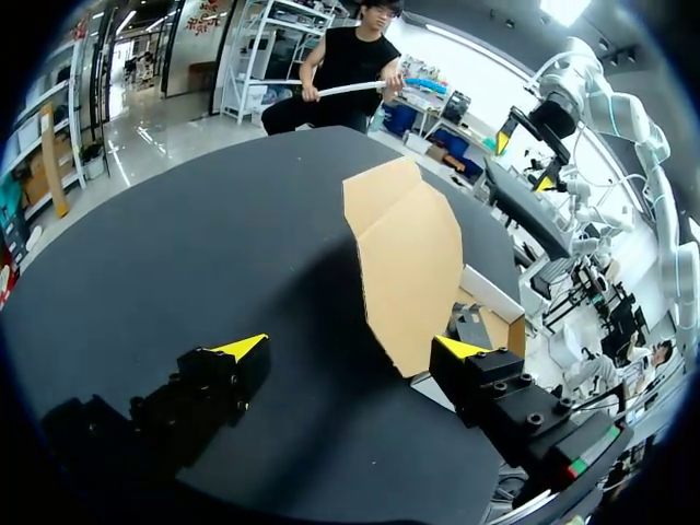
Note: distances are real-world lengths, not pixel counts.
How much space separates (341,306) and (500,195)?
3.993 ft

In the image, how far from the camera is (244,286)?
0.727 feet

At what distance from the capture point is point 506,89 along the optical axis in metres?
2.746

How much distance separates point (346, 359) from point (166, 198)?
0.332 metres

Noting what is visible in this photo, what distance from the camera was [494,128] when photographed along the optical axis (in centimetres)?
333.7

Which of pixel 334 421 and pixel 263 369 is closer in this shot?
pixel 263 369

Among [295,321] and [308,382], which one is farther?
[295,321]

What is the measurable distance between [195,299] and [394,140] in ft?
13.620

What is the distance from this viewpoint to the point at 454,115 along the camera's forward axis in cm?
332.2

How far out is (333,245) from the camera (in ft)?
0.997

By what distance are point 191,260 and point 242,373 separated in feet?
0.655

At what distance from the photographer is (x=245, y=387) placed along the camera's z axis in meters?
0.075

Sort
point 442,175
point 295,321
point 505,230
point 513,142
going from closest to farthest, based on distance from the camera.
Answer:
1. point 295,321
2. point 505,230
3. point 442,175
4. point 513,142

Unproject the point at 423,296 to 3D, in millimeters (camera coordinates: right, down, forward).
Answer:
(64, 36, 198)

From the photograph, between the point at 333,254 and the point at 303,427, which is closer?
the point at 303,427

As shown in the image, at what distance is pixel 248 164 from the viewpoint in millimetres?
374

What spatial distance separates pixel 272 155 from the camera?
420mm

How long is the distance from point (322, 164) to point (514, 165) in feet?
15.422

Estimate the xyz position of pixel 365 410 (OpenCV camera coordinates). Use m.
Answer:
(0.013, 0.140, 0.177)

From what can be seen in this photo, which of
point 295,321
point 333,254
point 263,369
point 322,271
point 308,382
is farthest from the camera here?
point 333,254

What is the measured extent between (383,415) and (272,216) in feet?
0.909

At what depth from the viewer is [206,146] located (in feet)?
5.849

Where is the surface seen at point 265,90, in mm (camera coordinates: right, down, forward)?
(-1093, -2105, 2207)
